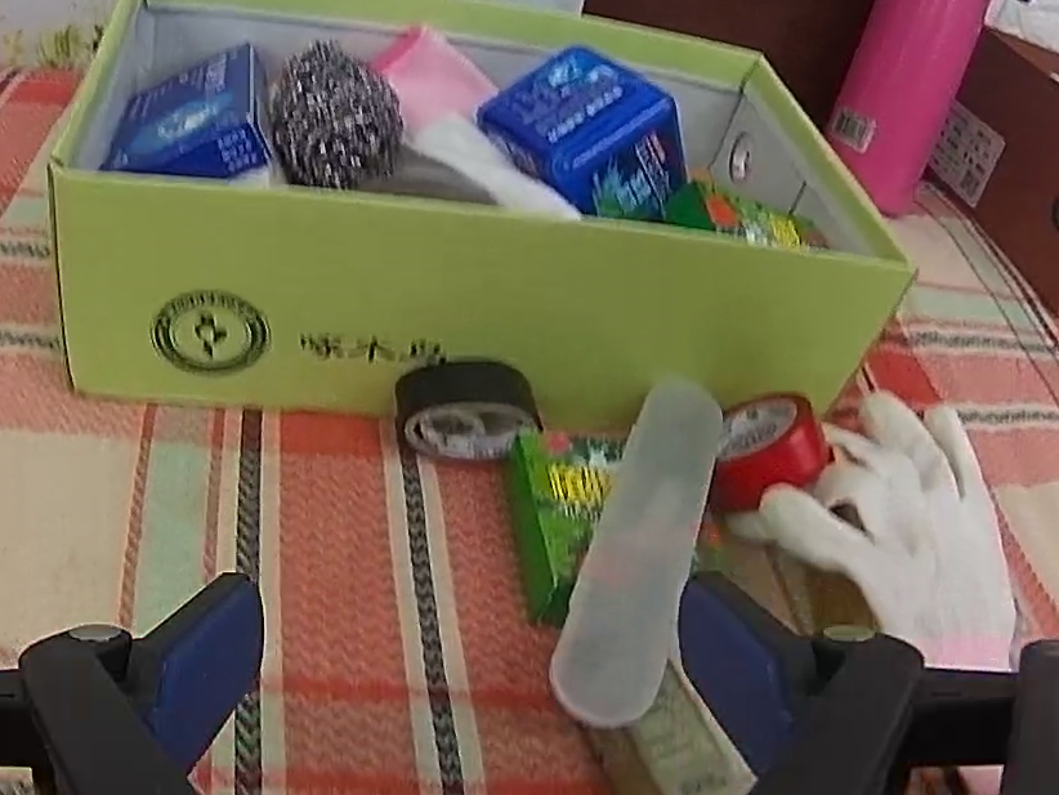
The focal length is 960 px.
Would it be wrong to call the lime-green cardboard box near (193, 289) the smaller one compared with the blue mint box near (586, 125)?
yes
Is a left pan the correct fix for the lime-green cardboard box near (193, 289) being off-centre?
yes
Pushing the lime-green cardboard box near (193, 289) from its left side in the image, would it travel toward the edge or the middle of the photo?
the middle
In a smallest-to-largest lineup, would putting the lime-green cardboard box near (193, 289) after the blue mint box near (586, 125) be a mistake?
no
